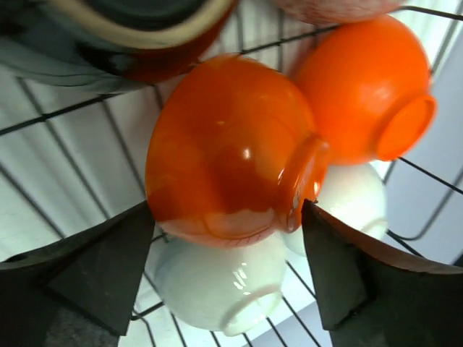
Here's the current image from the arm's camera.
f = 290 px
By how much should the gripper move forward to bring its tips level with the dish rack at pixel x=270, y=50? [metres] 0.098
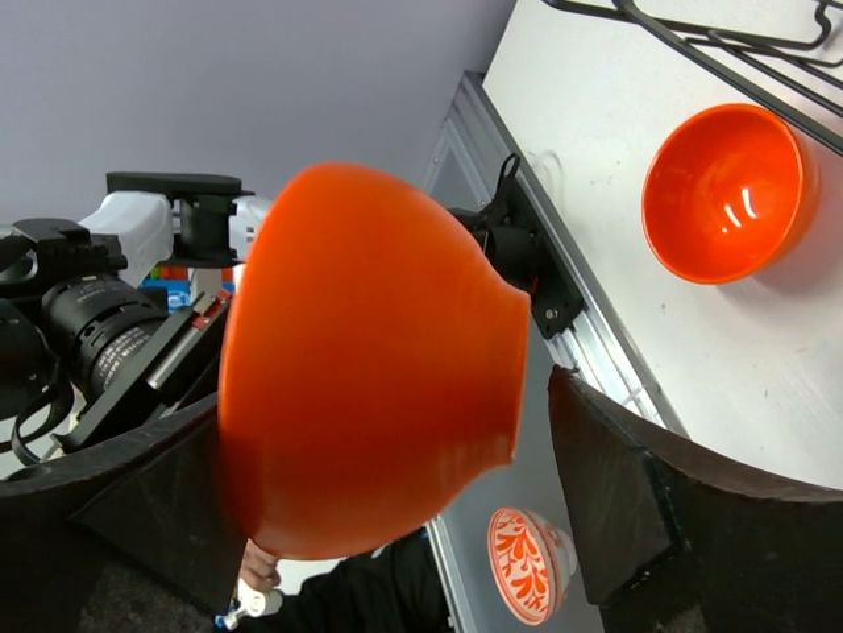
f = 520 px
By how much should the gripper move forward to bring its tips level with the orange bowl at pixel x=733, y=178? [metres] 0.210
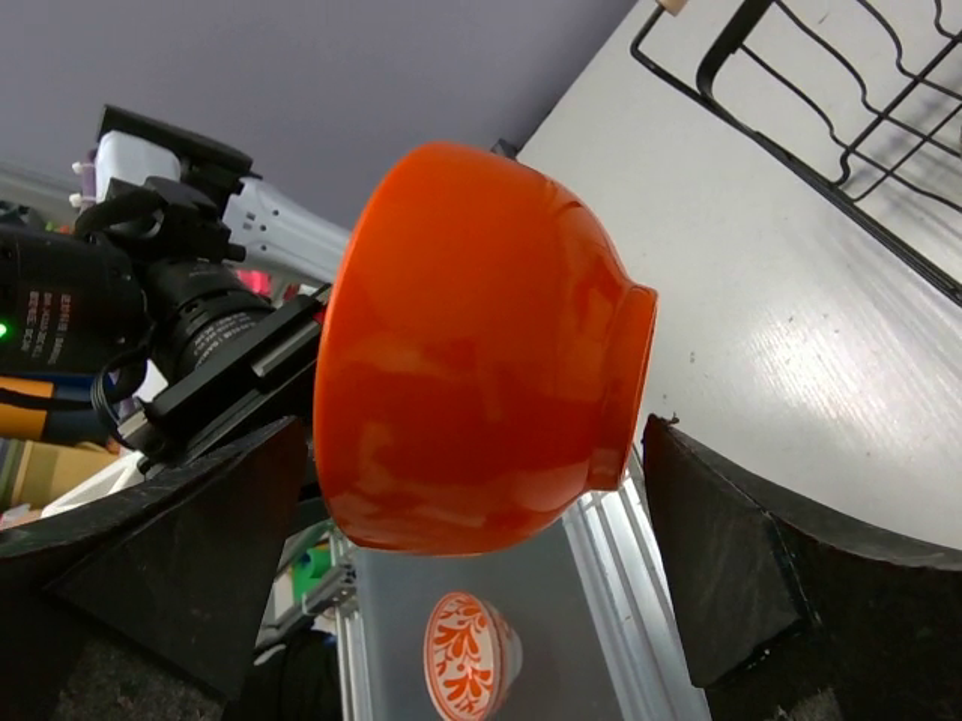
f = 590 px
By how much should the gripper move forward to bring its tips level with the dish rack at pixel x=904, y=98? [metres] 0.300
